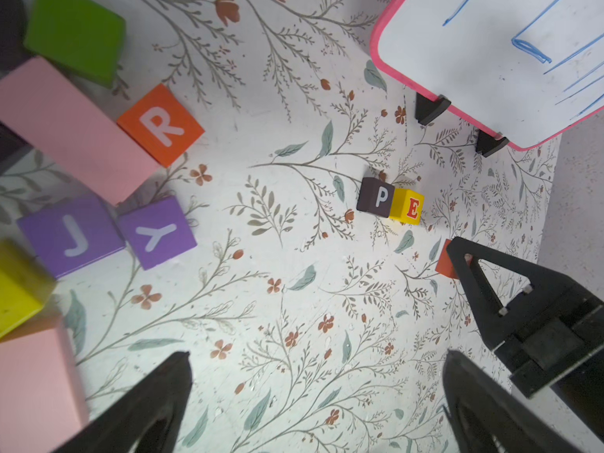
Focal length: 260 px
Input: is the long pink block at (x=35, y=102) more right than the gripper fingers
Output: no
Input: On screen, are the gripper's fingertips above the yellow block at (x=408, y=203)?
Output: No.
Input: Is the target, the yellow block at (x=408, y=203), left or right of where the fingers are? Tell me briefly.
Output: Should be right.
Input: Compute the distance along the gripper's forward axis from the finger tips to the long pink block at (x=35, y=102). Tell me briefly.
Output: About 5.9 cm along the axis.
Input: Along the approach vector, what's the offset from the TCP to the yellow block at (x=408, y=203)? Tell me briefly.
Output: 17.1 cm forward.
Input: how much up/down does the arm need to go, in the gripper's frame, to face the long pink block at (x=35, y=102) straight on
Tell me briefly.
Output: Looks like 7.9 cm up.
